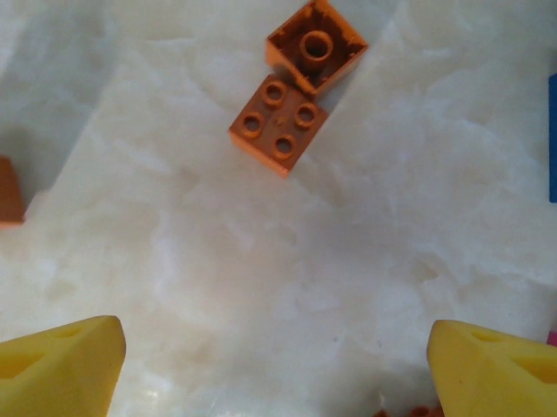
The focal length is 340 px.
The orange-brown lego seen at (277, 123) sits 0.087 metres from the gripper's fingertips.
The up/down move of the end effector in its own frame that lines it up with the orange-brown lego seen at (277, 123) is 0.042 metres up.
